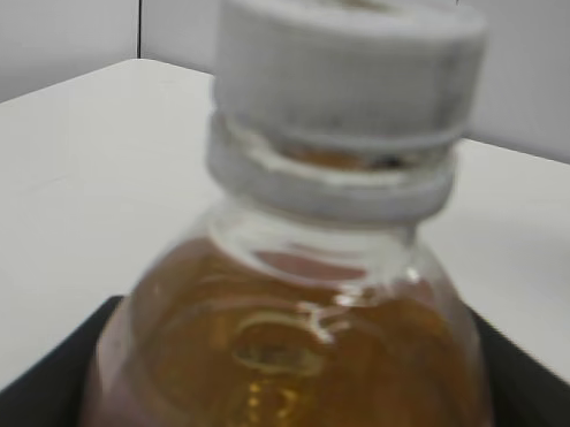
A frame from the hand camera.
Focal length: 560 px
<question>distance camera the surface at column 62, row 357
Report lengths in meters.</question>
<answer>Around 0.093 m</answer>
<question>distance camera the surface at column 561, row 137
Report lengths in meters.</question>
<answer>Around 0.607 m</answer>
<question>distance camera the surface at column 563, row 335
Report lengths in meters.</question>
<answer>Around 0.349 m</answer>
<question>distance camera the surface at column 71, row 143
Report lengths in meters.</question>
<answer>Around 0.476 m</answer>
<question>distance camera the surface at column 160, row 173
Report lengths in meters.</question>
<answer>Around 0.453 m</answer>
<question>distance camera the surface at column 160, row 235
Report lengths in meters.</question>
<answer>Around 0.378 m</answer>
